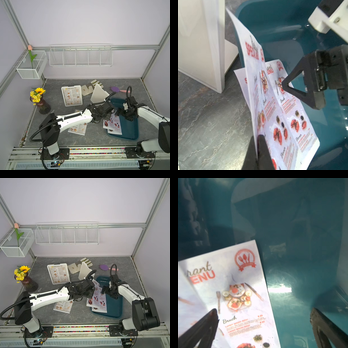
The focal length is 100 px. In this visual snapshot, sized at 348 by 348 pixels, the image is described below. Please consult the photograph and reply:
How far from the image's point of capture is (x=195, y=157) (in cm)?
18.6

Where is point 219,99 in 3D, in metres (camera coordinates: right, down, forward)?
(-0.095, 0.029, 0.213)

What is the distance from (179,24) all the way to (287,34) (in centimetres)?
24.3

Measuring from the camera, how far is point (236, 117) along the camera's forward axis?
0.215 metres

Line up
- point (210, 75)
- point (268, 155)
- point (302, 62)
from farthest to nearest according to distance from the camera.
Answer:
1. point (210, 75)
2. point (302, 62)
3. point (268, 155)

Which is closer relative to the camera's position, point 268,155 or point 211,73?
point 268,155

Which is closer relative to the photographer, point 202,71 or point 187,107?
point 202,71

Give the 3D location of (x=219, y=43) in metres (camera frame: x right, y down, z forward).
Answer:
(-0.042, -0.038, 0.093)

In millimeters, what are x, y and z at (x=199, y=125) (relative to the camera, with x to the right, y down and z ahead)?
(-130, 77, 195)

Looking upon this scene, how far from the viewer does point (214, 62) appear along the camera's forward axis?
12.0cm

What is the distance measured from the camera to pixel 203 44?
0.102m

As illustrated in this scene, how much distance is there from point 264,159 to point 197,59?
13.8cm

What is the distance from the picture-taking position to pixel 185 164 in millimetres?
180

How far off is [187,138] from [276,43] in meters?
0.285

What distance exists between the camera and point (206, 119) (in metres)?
0.200

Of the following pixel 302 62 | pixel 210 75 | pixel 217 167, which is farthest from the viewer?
pixel 217 167

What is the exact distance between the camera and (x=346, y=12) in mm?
135

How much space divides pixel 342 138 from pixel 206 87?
0.344 metres

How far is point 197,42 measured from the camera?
0.333 feet

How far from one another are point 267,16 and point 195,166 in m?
0.322

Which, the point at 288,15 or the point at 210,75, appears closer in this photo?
the point at 210,75

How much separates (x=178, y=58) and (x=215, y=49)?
107 mm

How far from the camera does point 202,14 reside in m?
0.073
